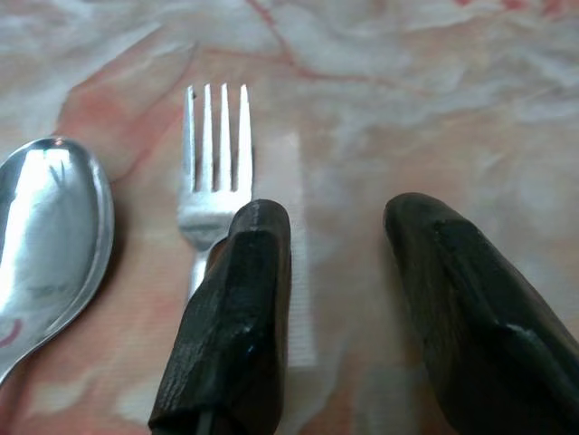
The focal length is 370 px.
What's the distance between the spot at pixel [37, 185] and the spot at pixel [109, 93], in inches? About 2.5 in
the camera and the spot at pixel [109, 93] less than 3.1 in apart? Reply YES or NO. NO
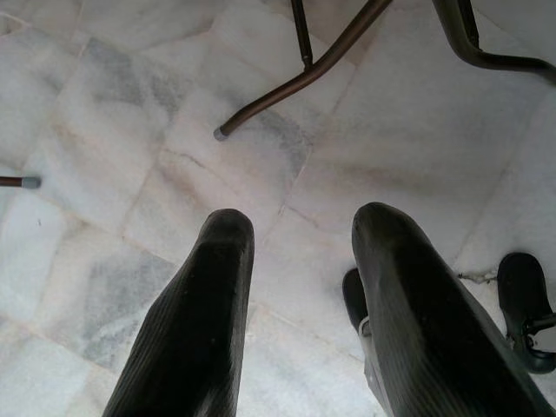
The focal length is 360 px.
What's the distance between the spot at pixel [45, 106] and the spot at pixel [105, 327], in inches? About 19.5 in
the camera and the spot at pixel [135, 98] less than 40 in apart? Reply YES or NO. YES
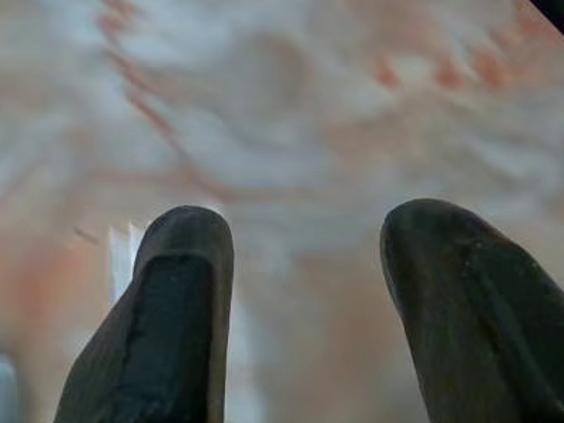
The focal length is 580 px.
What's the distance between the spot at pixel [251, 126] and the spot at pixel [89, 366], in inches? About 6.5 in
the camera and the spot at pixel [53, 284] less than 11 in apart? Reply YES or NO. YES
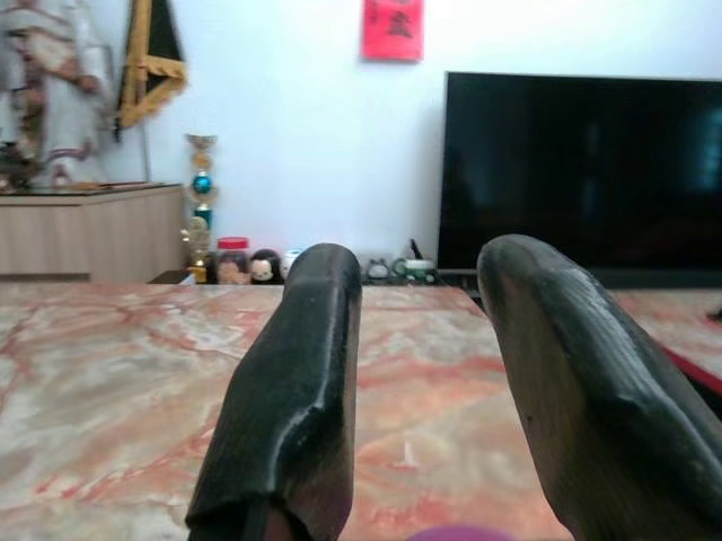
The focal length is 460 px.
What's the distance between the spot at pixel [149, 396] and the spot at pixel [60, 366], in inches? About 6.1 in
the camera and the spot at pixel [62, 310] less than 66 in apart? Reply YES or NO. YES
